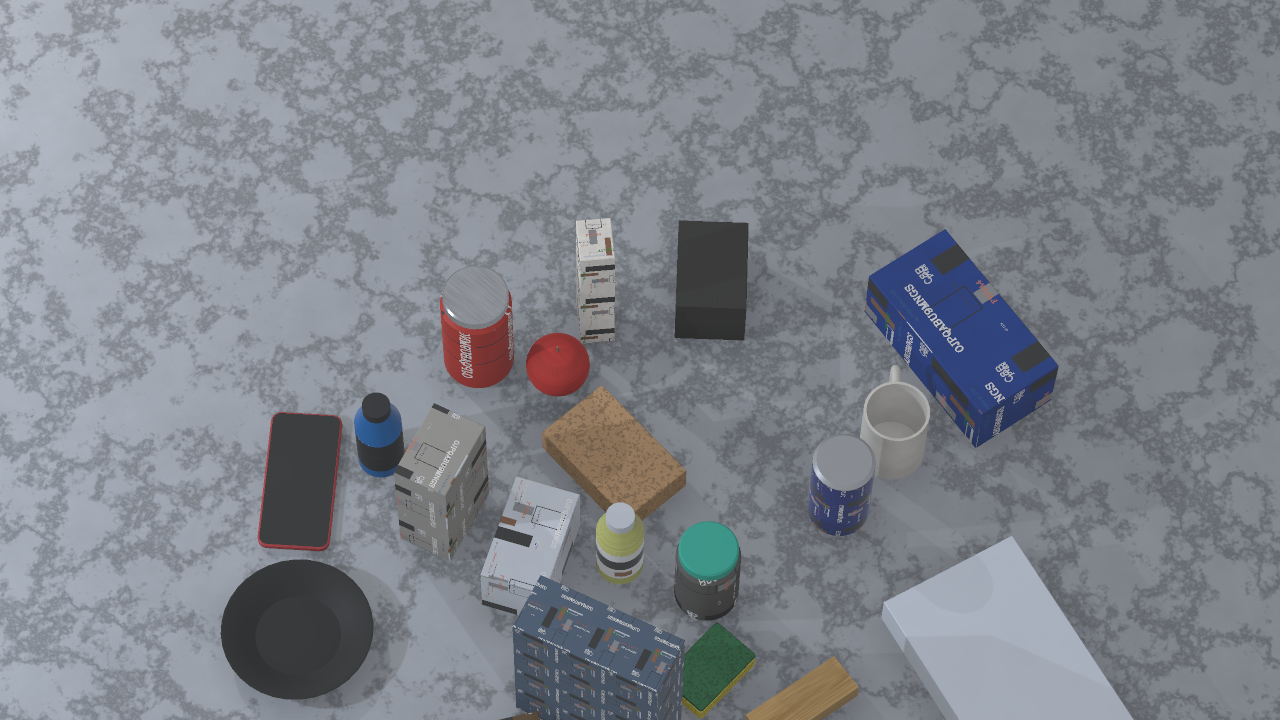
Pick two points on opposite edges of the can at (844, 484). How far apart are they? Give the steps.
True size ≈ 6.5 cm
Endpoints: (810, 481), (871, 488)
Apparent size = sqrt((871 - 810)^2 + (488 - 481)^2) = 61 px
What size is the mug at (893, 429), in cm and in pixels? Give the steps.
True size ≈ 10.7 cm
Endpoints: (885, 478), (901, 382)
Apparent size = sqrt((901 - 885)^2 + (478 - 382)^2) = 97 px
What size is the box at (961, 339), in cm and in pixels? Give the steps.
True size ≈ 21.9 cm
Endpoints: (896, 259), (1024, 416)
Apparent size = sqrt((1024 - 896)^2 + (416 - 259)^2) = 203 px
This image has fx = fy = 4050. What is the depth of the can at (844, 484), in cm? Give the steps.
Distance = focal length * true size / apparent size = 4050 * 6.5 / 61 = 431.6 cm
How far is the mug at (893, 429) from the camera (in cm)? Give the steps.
Distance = focal length * true size / apparent size = 4050 * 10.7 / 97 = 446.8 cm
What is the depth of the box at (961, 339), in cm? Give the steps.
Distance = focal length * true size / apparent size = 4050 * 21.9 / 203 = 436.9 cm
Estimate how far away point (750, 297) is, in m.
4.443
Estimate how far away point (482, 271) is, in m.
4.283
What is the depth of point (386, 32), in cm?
459.4
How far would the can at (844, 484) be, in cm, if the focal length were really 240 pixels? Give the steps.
Distance = focal length * true size / apparent size = 240 * 6.5 / 61 = 25.6 cm
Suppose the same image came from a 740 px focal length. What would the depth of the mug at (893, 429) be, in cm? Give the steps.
Distance = focal length * true size / apparent size = 740 * 10.7 / 97 = 81.6 cm
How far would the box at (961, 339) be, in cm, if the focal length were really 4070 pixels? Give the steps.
Distance = focal length * true size / apparent size = 4070 * 21.9 / 203 = 439.1 cm
